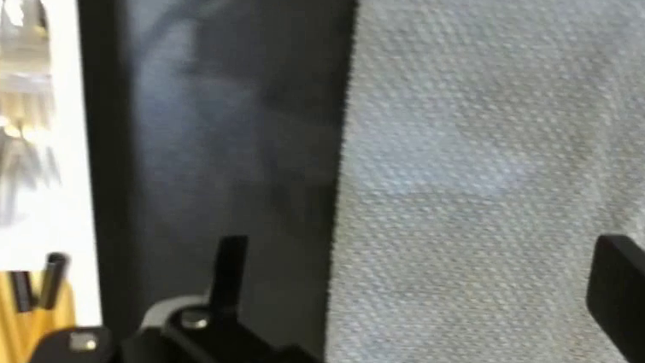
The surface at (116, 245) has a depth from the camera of 0.270 m.
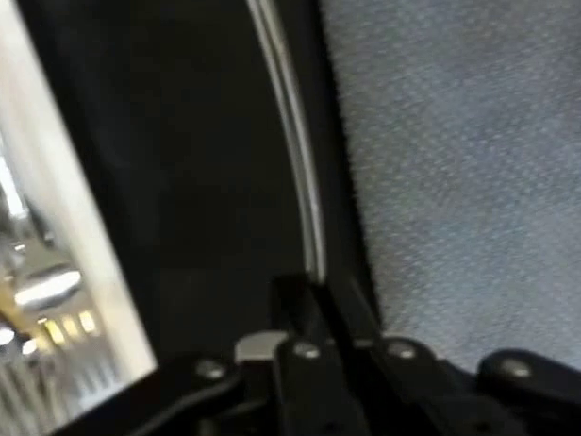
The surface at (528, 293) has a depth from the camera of 0.310 m.
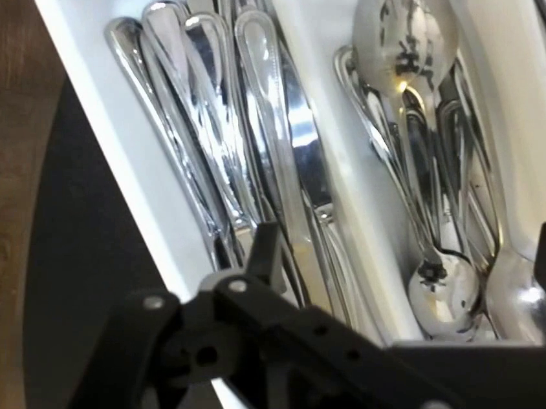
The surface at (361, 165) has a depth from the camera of 0.234 m.
